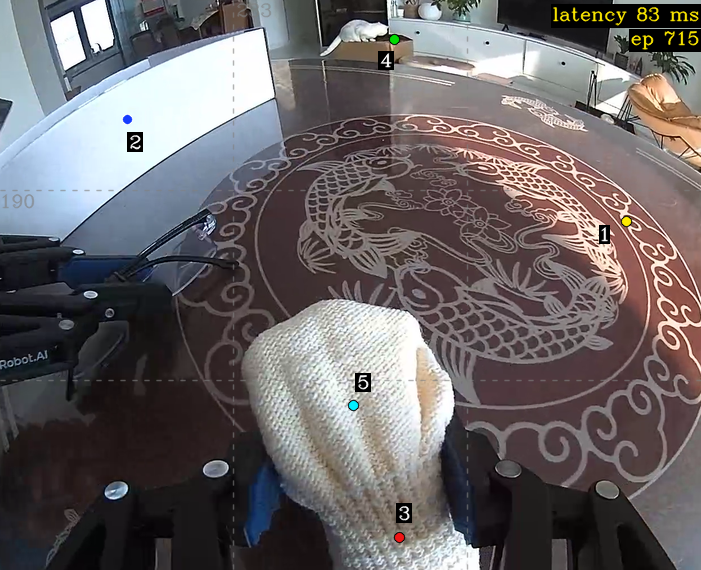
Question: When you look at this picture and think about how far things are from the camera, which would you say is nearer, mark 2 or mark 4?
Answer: mark 2

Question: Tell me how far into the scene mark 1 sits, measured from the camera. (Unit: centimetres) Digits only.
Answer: 19.4

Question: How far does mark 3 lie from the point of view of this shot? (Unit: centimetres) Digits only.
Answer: 6.9

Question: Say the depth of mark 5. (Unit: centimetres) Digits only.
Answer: 7.8

